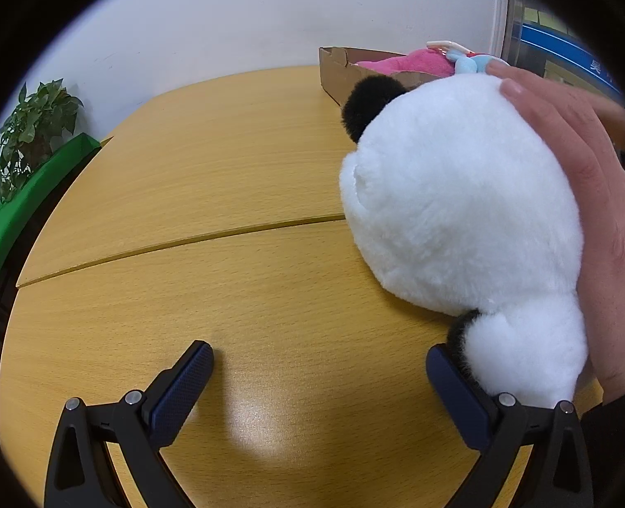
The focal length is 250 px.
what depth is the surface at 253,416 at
10.8 centimetres
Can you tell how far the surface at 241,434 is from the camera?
10.1 centimetres
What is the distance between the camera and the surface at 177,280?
16.4 centimetres
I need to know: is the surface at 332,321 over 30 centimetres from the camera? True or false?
False
